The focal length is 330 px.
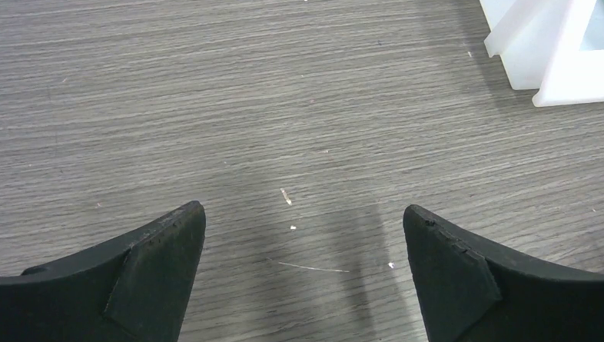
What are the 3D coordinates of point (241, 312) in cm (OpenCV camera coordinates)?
(-3.0, 7.0, 16.5)

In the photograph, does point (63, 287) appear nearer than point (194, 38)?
Yes

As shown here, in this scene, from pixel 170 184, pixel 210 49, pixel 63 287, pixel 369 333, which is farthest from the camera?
pixel 210 49

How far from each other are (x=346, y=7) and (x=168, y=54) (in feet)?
0.418

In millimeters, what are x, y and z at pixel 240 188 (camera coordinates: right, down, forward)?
(-35, 10, 187)

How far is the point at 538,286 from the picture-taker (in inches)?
2.39

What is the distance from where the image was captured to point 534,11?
0.182 metres

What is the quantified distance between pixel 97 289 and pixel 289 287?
0.109 m

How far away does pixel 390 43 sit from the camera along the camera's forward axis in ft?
0.743

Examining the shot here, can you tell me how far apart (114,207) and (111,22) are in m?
0.129

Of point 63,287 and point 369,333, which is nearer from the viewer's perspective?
point 63,287

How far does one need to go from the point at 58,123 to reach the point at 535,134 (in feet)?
0.957

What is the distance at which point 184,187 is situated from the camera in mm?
186

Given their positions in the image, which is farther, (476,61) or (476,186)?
(476,61)

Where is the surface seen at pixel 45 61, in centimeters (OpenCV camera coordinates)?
(-16.2, -6.9, 21.1)

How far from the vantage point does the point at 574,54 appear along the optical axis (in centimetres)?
16.8

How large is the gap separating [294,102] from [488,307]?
157mm

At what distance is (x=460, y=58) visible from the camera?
0.224 m

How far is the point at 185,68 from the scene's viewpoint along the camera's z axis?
21.3cm

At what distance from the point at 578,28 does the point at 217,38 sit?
205 mm

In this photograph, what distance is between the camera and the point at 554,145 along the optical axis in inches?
8.03

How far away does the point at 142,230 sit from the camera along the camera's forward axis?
4.36 inches

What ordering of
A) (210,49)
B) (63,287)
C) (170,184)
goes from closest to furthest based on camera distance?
(63,287) → (170,184) → (210,49)
